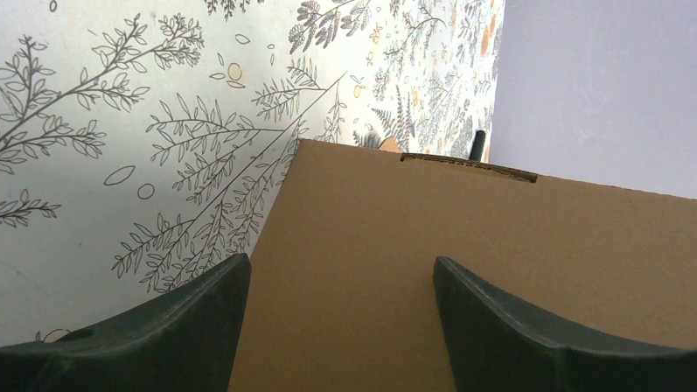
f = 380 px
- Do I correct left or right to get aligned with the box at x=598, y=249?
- Right, no doubt.
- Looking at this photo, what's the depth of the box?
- It's 129 mm away.
